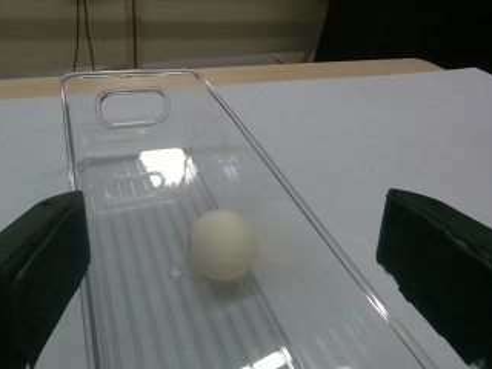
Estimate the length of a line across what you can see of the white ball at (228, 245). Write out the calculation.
Real size ~ 4.0 cm
Opposite edges: (188, 245), (257, 245)
Size in the image = 257 - 188 = 69 px
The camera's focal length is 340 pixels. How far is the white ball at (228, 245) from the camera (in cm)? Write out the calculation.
Distance from the camera = focal length * real size / size in the image = 340 * 4.0 / 69 = 19.7 cm
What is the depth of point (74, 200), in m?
0.084
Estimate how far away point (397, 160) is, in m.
0.325
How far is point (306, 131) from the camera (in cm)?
34.8
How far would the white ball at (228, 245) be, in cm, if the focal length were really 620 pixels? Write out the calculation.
Distance from the camera = focal length * real size / size in the image = 620 * 4.0 / 69 = 35.9 cm
